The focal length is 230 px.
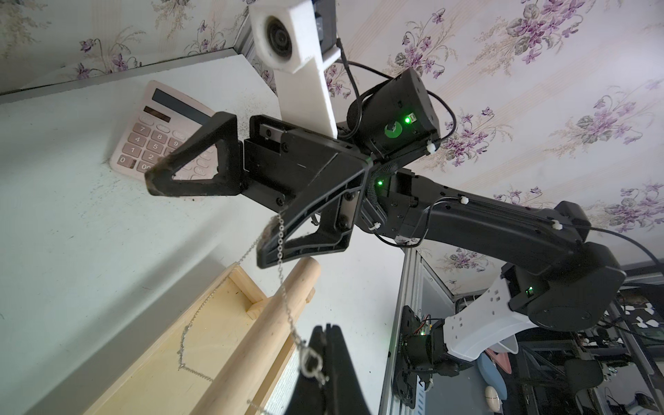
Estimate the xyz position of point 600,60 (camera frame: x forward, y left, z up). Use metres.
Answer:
(0.420, -0.493, 0.243)

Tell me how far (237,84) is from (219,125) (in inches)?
16.67

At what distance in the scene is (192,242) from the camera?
34.2cm

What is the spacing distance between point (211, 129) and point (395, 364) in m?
0.572

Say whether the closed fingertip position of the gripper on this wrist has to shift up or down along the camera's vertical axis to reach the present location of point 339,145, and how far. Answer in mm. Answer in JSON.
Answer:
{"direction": "up", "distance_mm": 89}

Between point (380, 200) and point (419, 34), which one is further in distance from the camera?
point (419, 34)

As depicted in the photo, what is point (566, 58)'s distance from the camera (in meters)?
0.434

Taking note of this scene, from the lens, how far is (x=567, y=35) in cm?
41.8

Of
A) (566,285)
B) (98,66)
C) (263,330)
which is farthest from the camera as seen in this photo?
(98,66)

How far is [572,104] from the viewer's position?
46.6 centimetres

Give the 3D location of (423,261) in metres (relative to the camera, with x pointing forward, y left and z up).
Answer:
(0.806, -0.331, -0.186)

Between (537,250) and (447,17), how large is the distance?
446 millimetres

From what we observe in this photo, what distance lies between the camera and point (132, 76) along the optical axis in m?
0.389

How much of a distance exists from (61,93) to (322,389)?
0.463 meters

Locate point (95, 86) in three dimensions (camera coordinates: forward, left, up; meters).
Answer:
(0.336, 0.336, 0.160)

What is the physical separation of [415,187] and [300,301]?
0.190 m

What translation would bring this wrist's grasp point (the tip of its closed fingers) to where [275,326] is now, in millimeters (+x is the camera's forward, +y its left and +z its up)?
(28, 28, -10)

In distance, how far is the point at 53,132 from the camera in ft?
0.935

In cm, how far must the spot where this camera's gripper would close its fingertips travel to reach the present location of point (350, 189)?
7.3

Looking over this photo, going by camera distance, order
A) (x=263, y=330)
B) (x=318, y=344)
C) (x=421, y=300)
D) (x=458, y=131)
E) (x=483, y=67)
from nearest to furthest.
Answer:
1. (x=318, y=344)
2. (x=263, y=330)
3. (x=483, y=67)
4. (x=458, y=131)
5. (x=421, y=300)

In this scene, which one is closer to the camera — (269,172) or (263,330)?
(263,330)

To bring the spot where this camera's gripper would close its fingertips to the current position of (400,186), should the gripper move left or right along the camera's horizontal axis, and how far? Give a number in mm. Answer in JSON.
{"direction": "right", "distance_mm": 84}

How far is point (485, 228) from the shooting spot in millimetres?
256

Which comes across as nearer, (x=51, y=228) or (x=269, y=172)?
(x=269, y=172)

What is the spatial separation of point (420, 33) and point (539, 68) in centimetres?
23.9

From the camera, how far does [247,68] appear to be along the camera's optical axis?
574mm

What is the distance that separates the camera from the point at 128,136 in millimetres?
324
